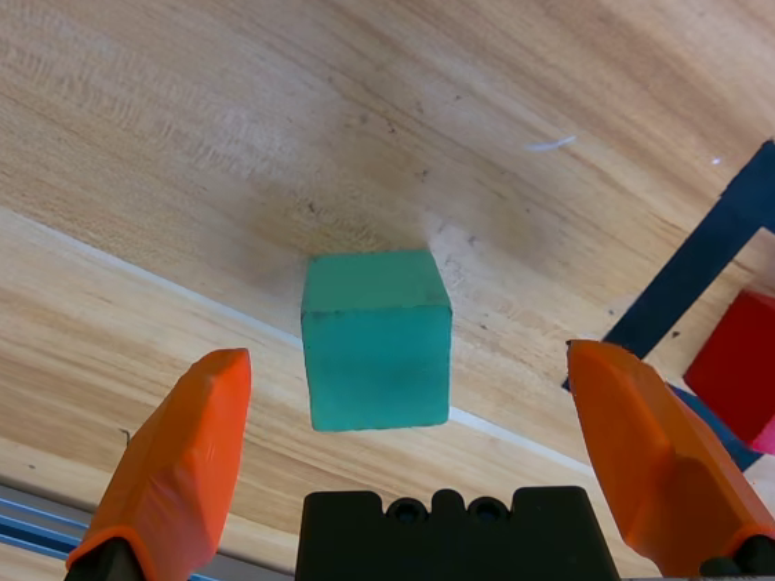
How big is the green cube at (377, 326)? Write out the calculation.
Actual size ≈ 5.5 cm
Edge pixels: (372, 253), (384, 428)
Apparent size = √((384 − 372)² + (428 − 253)²) = 175 px
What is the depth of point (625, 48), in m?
0.15
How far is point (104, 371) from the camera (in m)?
0.19
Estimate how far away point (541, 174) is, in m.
0.17
